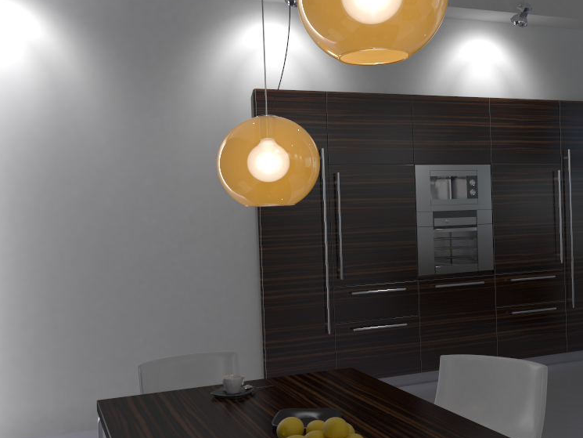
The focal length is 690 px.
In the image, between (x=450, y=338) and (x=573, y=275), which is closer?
(x=450, y=338)

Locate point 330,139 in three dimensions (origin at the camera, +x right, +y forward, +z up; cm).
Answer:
(32, 567, 65)

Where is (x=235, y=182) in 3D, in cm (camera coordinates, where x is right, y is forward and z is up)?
(-18, 230, 12)

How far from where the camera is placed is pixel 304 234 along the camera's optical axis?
5584 mm

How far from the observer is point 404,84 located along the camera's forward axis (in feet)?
19.6

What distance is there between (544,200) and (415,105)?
160cm

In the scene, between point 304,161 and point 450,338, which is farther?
point 450,338

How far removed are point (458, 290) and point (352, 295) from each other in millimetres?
1041

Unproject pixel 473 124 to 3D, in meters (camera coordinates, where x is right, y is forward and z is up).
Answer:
(1.63, 6.15, 0.85)

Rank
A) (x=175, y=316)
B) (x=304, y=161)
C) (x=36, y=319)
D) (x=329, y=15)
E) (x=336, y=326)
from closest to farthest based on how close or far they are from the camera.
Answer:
(x=329, y=15), (x=304, y=161), (x=36, y=319), (x=175, y=316), (x=336, y=326)

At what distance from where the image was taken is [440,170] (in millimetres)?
6029

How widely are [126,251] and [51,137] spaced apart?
3.16ft

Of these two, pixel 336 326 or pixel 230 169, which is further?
pixel 336 326

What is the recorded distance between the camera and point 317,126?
18.5ft

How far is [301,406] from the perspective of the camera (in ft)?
8.42

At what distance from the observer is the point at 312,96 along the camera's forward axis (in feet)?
18.4

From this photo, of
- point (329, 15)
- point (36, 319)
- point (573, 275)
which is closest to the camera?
point (329, 15)

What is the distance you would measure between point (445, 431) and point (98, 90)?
12.6 feet

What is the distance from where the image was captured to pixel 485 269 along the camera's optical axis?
6179 mm

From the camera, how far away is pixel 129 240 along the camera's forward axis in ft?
17.0

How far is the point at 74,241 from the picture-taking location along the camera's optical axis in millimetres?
5045

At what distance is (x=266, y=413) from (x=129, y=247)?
2934 mm

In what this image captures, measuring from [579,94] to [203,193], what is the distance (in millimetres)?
3839
